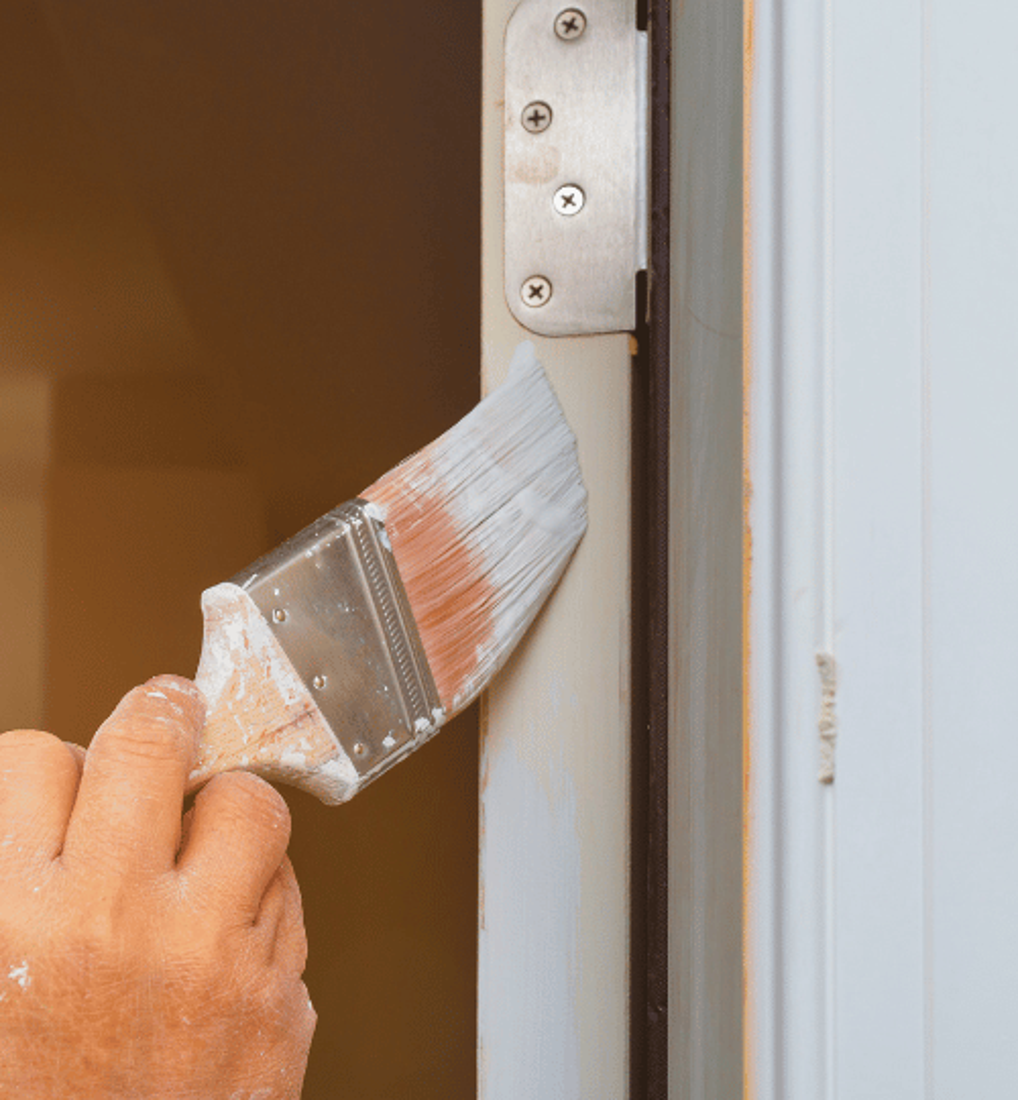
[request] How far does the brush handle at <261, 707> lie from the point of view of this shot?
Options: 33.6 cm | 59.5 cm | 186.8 cm | 105.4 cm
[reply] 33.6 cm
[request] Which lies at a shorter distance from the camera: the paintbrush or pixel <951, 650>?
Options: the paintbrush | pixel <951, 650>
[reply] pixel <951, 650>
[request] Depth of pixel <1006, 186> from the viewer?
Options: 14.9 cm | 9.1 cm | 24.3 cm
[reply] 24.3 cm
[request] Find the distance between pixel <858, 481> and the camera.
Options: 45.7 cm | 24.5 cm
[reply] 24.5 cm
[request] Let me know the depth of pixel <902, 858>.
Options: 24.0 cm | 50.3 cm
[reply] 24.0 cm
